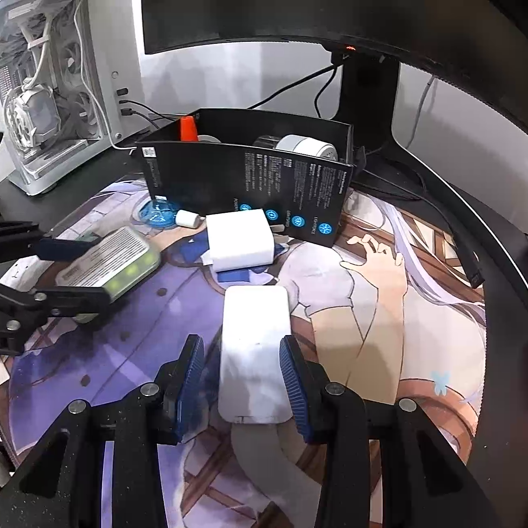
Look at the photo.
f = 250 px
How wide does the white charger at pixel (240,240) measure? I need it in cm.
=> 4.2 cm
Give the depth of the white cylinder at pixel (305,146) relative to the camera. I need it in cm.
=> 18.8 cm
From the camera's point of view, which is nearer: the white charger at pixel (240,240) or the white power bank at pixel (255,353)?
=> The white power bank
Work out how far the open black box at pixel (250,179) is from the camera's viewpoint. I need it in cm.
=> 17.0 cm
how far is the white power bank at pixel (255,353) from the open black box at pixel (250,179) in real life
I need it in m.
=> 0.120 m
